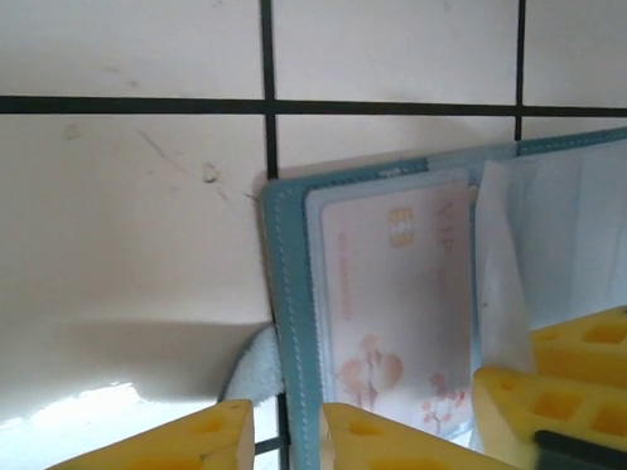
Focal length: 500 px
(1) When you look at this picture and think about how far things are from the camera, which would you say is nearer, point <81, 400> or the pale pink credit card @ <396, 304>?
Solution: Point <81, 400>
(2) Please report the distance between the lens and point <482, 338>. In cm, please. A rough figure will do.
Solution: 17 cm
(3) how far away is point <109, 354> from the camera in this shot
In cm, please. A rough figure will do.
Solution: 12 cm
(4) How far back from the lens is point <133, 30> (cm)? A rough figure will do.
Solution: 12 cm
(5) If I'm looking through this camera, how far away is point <278, 11> (cm)? A rough figure will do.
Solution: 14 cm
(6) Less than 29 cm between the lens and point <395, 156>? Return a boolean.
Solution: True
(7) What depth does the camera see point <543, 67> at (cm)? A rough figure will do.
Solution: 19 cm
(8) How far is point <482, 338> from the pale pink credit card @ <396, 304> (cm)? A rough figure will do.
Solution: 3 cm
